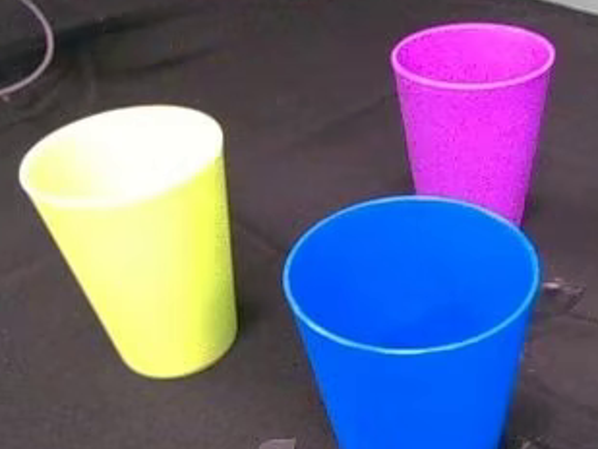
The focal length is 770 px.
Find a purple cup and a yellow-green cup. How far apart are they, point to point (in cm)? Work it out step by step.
Purple cup: at (475, 138), depth ≈ 28.7 cm
Yellow-green cup: at (84, 177), depth ≈ 26.0 cm
Gap in the image plane ≈ 13.7 cm
Depth gap = 28.7 - 26.0 = 2.7 cm
Distance = √(gap in the image plane² + depth gap²) = √(13.7² + 2.7²) = 14.0 cm
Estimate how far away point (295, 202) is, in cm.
36.8
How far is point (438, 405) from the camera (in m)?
0.176
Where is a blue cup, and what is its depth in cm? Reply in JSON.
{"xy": [411, 293], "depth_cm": 22.8}
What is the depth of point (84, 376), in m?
0.278
